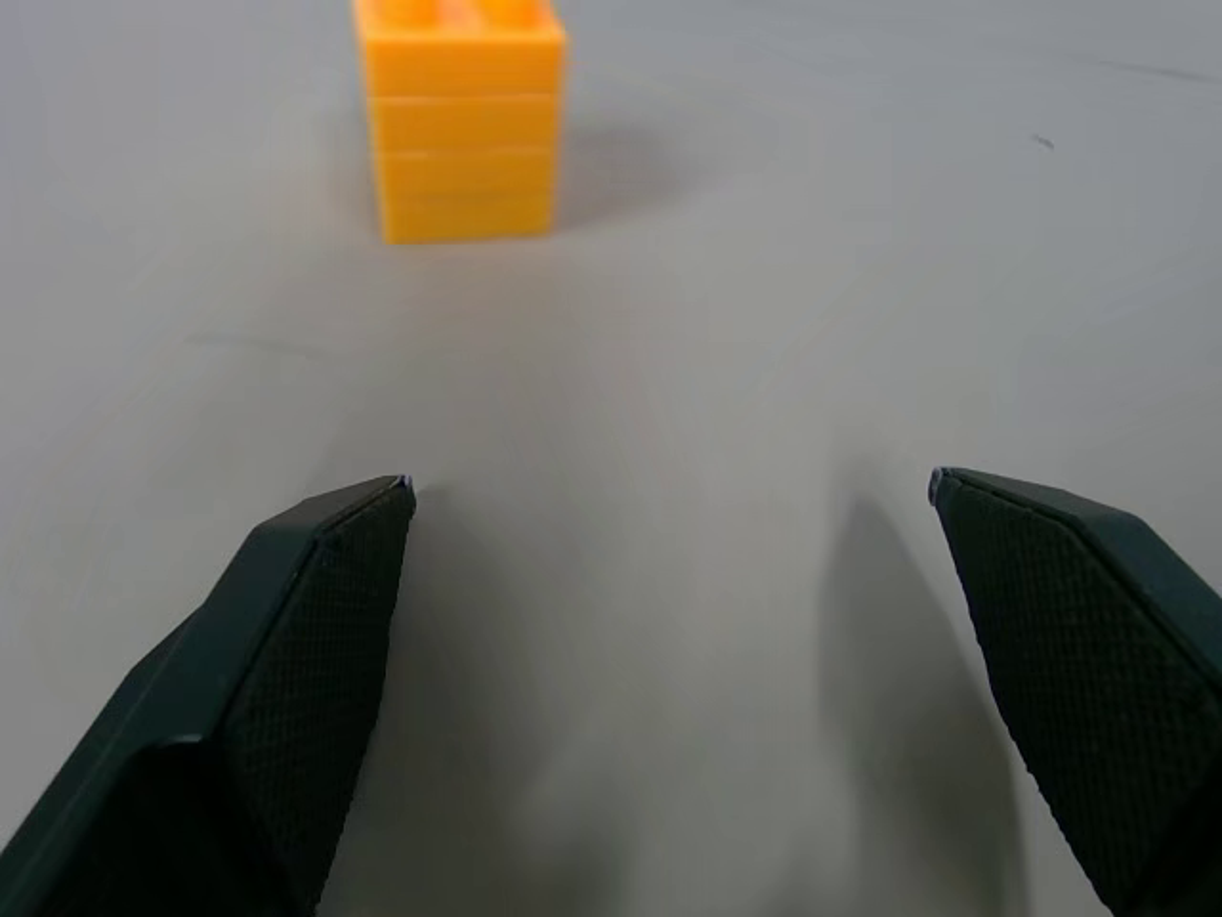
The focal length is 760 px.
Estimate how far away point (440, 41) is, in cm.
11.1
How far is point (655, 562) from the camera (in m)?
0.10
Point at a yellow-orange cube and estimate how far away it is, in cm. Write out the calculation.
Pixel: (468, 121)
Opposite edges: (369, 122), (560, 122)
Apparent size = 560 - 369 = 191 px
Actual size ≈ 3.0 cm
Distance from the camera = focal length · actual size / apparent size = 760 · 3.0 / 191 = 11.9 cm
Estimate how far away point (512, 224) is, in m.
0.14
